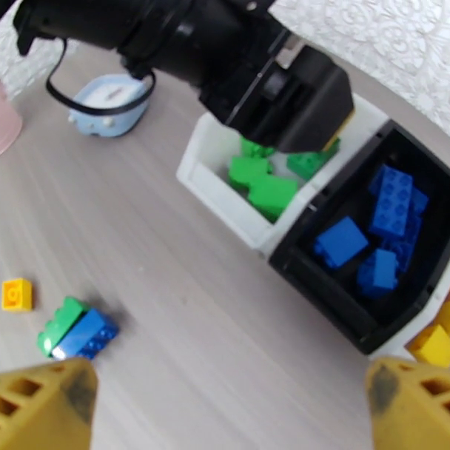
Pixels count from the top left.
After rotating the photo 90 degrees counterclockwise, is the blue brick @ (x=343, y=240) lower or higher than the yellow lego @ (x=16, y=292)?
higher
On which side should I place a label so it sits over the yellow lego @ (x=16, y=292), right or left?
left
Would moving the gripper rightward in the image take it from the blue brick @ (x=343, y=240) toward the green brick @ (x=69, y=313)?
no
